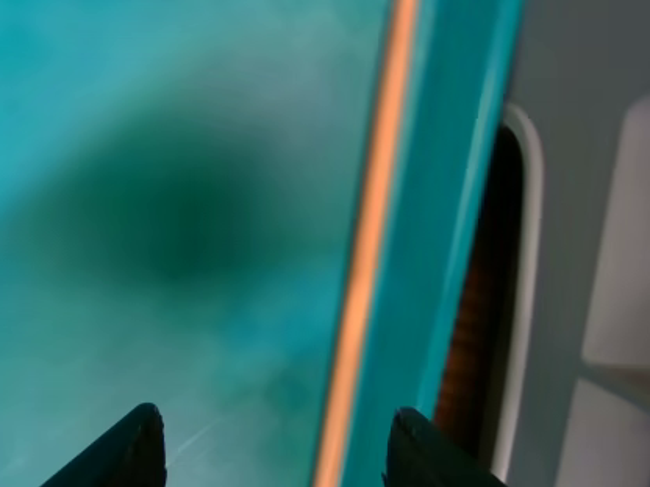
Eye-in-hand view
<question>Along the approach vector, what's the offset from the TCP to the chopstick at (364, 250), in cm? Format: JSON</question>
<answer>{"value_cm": 5.6}</answer>
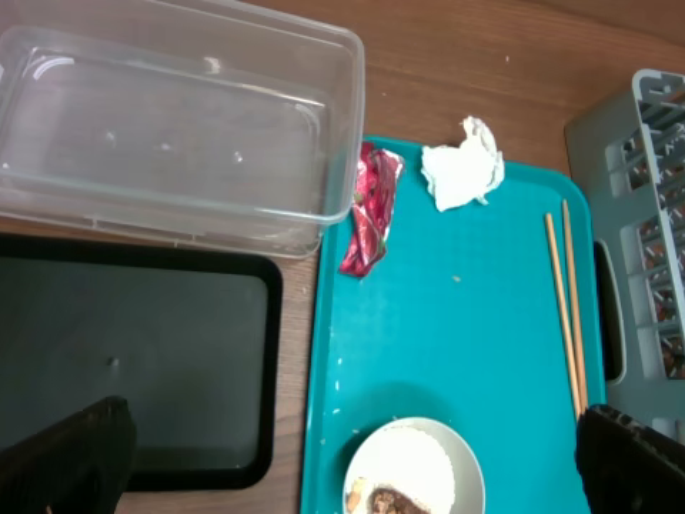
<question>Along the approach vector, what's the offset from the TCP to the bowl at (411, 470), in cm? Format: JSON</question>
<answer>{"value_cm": 21.1}</answer>
